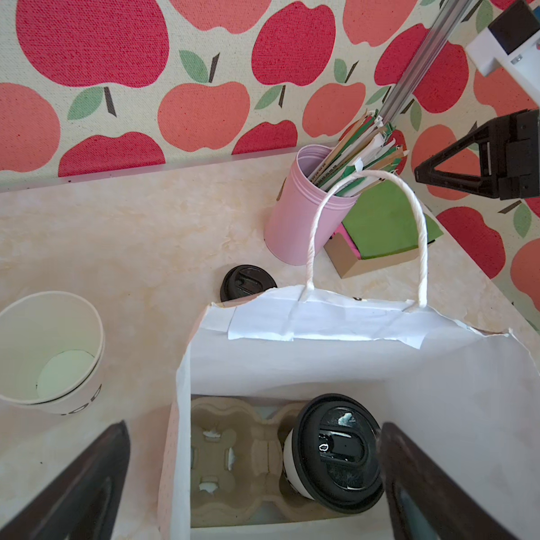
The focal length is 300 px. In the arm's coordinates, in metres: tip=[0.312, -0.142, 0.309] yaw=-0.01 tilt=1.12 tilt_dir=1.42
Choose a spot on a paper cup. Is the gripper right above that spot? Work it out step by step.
Paper cup: pixel (44, 340)
Going straight down, the gripper lands at: (178, 480)
Error right in the picture ≈ -0.155 m
Error up in the picture ≈ 0.108 m
Picture right, in the arm's axes = (cos(yaw), sin(yaw)) = (cos(-0.01), sin(-0.01)) = (1.000, -0.010)
Picture up, in the arm's axes = (-sin(yaw), cos(yaw)) = (0.010, 1.000)
Move = error right * picture right + error up * picture up = -0.155 * (1.000, -0.010) + 0.108 * (0.010, 1.000) = (-0.154, 0.110) m
New position = tip + move = (0.312, -0.142) + (-0.154, 0.110) = (0.158, -0.032) m
Distance to move = sqrt((-0.154)^2 + 0.110^2) = 0.189 m
Lined up (within 0.02 m)? 0.189 >= 0.02, so no
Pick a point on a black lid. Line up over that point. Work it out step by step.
Black lid: pixel (335, 432)
Going straight down, the gripper lands at: (178, 480)
Error right in the picture ≈ 0.121 m
Error up in the picture ≈ 0.029 m
Picture right, in the arm's axes = (cos(yaw), sin(yaw)) = (cos(-0.01), sin(-0.01)) = (1.000, -0.010)
Picture up, in the arm's axes = (-sin(yaw), cos(yaw)) = (0.010, 1.000)
Move = error right * picture right + error up * picture up = 0.121 * (1.000, -0.010) + 0.029 * (0.010, 1.000) = (0.121, 0.028) m
New position = tip + move = (0.312, -0.142) + (0.121, 0.028) = (0.433, -0.114) m
Distance to move = sqrt(0.121^2 + 0.028^2) = 0.124 m
Lined up already (within 0.02 m)? 0.124 >= 0.02, so no
